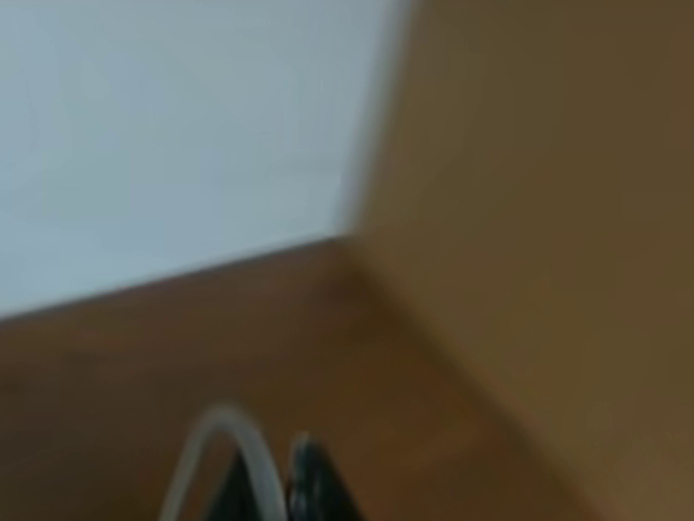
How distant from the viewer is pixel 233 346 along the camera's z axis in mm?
785

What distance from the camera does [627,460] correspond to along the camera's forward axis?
697mm

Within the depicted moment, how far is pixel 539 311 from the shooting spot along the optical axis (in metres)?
0.744

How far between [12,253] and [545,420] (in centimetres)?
56.5

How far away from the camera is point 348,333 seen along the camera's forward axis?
0.851 metres

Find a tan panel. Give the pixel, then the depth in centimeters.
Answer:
(666, 198), 61.9 centimeters

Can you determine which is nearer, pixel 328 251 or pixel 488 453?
pixel 488 453

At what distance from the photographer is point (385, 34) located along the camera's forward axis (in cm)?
80.9

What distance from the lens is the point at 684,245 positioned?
615mm

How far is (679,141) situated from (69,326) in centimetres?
60.6

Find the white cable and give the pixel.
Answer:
(258,460)

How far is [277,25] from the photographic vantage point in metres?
0.709

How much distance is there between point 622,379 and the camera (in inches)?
26.97

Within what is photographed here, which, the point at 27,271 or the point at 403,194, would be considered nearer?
the point at 27,271

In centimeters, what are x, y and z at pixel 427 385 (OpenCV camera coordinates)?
(8.7, 14.1, 81.8)

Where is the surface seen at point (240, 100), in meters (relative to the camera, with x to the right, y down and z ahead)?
(-0.112, -0.167, 0.734)

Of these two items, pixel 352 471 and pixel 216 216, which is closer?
pixel 352 471

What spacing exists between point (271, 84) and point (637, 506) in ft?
1.792
